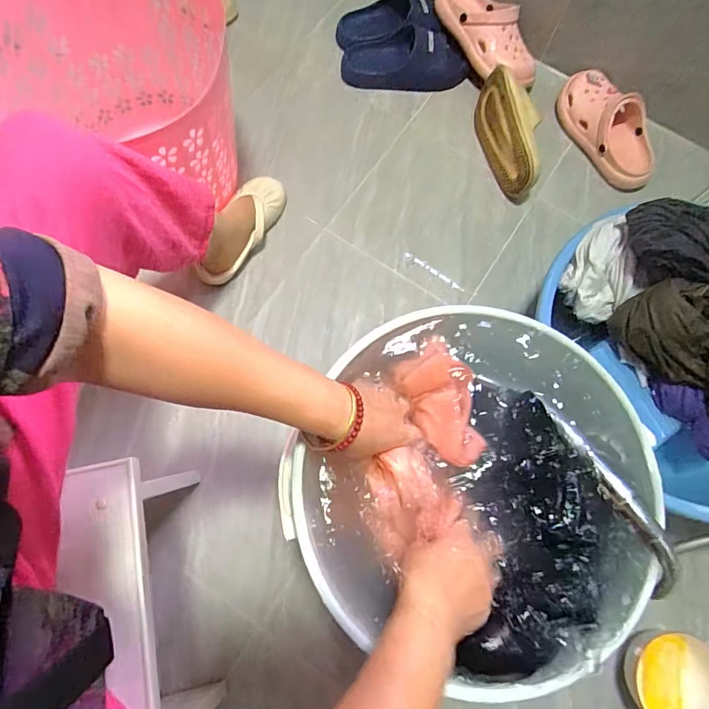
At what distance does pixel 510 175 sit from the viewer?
906 mm

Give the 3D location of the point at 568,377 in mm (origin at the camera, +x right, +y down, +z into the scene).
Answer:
(213, 23, 448)

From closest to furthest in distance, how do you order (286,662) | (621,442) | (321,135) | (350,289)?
(621,442) < (286,662) < (350,289) < (321,135)

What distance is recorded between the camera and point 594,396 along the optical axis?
1.467 feet

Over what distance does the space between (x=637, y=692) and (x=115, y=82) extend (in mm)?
1329

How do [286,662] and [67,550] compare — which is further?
[286,662]

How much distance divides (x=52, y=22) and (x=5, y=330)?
816mm

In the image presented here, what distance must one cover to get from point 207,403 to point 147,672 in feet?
0.992

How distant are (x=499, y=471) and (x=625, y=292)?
411 millimetres

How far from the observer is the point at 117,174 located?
1.470 ft

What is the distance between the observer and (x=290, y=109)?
3.260 ft

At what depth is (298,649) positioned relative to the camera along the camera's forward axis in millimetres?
659

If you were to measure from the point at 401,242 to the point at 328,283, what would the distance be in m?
0.164

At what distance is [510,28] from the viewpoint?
943 mm

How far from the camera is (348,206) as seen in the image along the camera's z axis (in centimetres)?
90.8

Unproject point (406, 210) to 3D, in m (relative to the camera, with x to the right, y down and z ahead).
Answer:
(0.105, -0.291, 0.911)

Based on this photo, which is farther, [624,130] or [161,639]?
[624,130]

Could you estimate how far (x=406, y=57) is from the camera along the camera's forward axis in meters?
0.988

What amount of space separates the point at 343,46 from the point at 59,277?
1031mm

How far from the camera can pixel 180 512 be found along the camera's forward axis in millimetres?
734

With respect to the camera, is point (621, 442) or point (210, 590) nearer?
point (621, 442)

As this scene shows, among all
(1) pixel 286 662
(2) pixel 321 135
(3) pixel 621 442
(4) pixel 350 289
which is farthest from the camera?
(2) pixel 321 135

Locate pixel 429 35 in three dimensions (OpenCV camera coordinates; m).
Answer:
(0.163, -0.694, 0.982)
